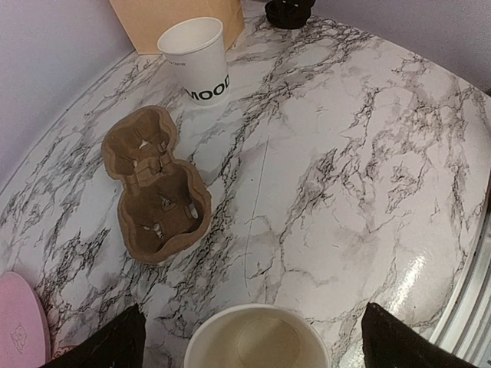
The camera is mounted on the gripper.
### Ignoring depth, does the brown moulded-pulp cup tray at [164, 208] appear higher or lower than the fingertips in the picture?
Higher

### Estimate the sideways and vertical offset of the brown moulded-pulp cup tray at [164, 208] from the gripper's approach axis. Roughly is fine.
Left by 104 mm and down by 58 mm

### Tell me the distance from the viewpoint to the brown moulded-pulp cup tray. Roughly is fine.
298 mm

